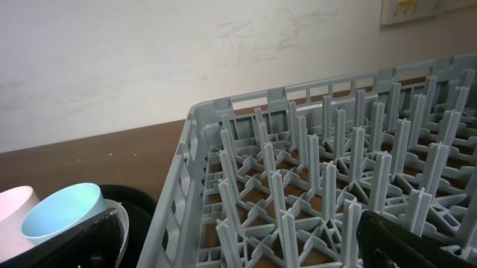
The approach depth from the fingertips to the blue cup at (77, 202) is about 15.3 cm.
For the fingers to line up with the blue cup at (77, 202), the hand should shift 19.1 cm to the left.
The left/right displacement of the small pink cup at (19, 198) relative to the tool tip is 27.3 cm to the left.
